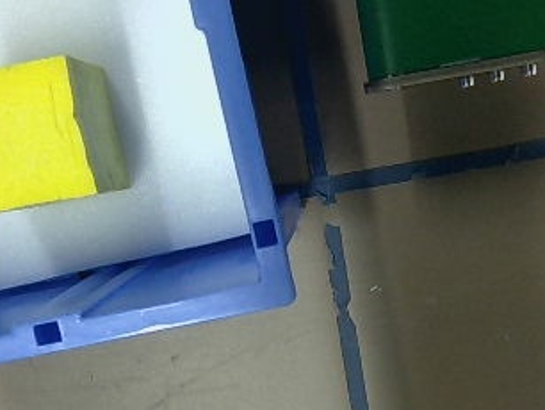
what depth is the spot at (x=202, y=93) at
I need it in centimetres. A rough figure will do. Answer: 43 centimetres
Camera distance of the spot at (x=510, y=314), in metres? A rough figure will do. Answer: 0.45 metres
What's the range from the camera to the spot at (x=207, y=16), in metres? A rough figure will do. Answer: 0.32 metres
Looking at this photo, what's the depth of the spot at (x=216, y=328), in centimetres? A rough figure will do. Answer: 47 centimetres
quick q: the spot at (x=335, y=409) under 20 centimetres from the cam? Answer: no
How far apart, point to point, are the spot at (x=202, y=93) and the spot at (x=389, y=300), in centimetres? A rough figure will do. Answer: 15 centimetres
